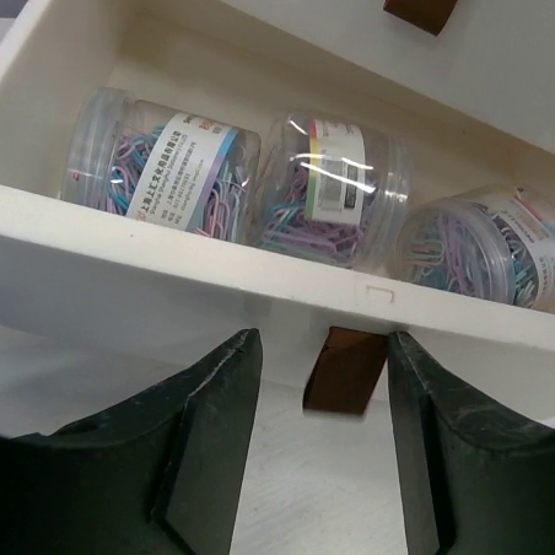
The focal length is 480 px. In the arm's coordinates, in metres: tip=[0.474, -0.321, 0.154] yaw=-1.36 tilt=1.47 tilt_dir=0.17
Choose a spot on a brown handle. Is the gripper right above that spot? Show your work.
Brown handle: pixel (424, 6)
Where the gripper would land: (322, 341)
Gap right in the picture ≈ 0.010 m
Gap up in the picture ≈ 0.089 m
Picture right, in the arm's axes = (cos(yaw), sin(yaw)) = (cos(-1.36), sin(-1.36)) = (0.209, -0.978)
Picture up, in the arm's axes = (-sin(yaw), cos(yaw)) = (0.978, 0.209)
Move = gap right × picture right + gap up × picture up = 0.010 × (0.209, -0.978) + 0.089 × (0.978, 0.209) = (0.089, 0.009) m
New position = tip + move = (0.474, -0.321) + (0.089, 0.009) = (0.563, -0.312) m
Distance to move = √(0.089² + 0.009²) = 0.089 m
Lined up (within 0.02 m)? 0.089 ≥ 0.02, so no
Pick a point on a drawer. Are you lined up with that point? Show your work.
Drawer: pixel (49, 267)
Where the gripper would land: (322, 341)
Gap right in the picture ≈ -0.077 m
Gap up in the picture ≈ 0.005 m
Picture right, in the arm's axes = (cos(yaw), sin(yaw)) = (cos(-1.36), sin(-1.36)) = (0.209, -0.978)
Picture up, in the arm's axes = (-sin(yaw), cos(yaw)) = (0.978, 0.209)
Move = gap right × picture right + gap up × picture up = -0.077 × (0.209, -0.978) + 0.005 × (0.978, 0.209) = (-0.011, 0.076) m
New position = tip + move = (0.474, -0.321) + (-0.011, 0.076) = (0.463, -0.245) m
Distance to move = √((-0.011)² + 0.076²) = 0.077 m
Lined up (within 0.02 m)? 0.077 ≥ 0.02, so no
